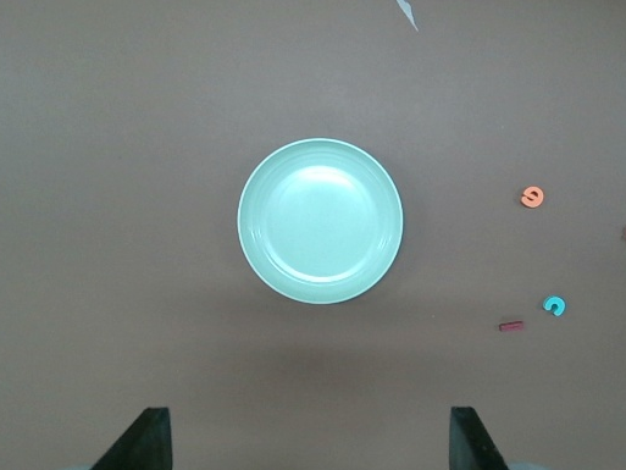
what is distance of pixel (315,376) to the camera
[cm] 60.9 cm.
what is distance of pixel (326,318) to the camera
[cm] 60.0 cm.
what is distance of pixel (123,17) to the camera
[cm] 58.5 cm.
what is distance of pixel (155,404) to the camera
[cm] 62.9 cm.
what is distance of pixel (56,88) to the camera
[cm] 59.9 cm.
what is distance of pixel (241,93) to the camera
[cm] 58.2 cm.
